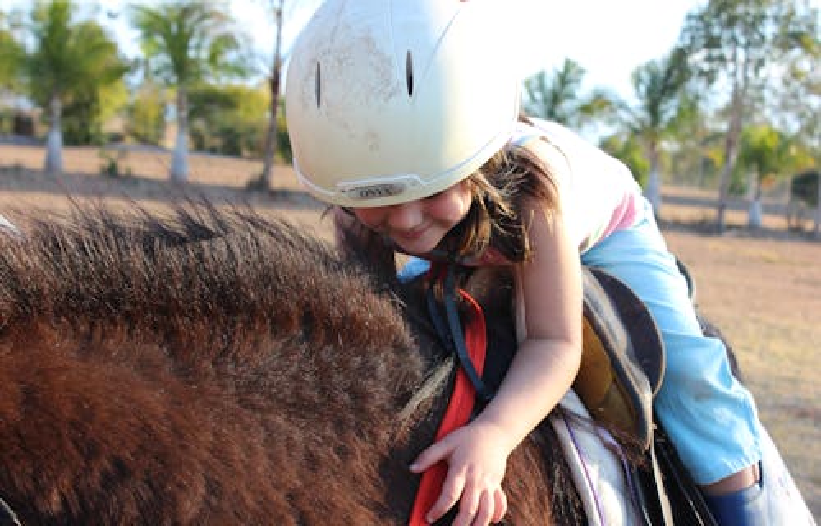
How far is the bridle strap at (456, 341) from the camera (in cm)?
168.7
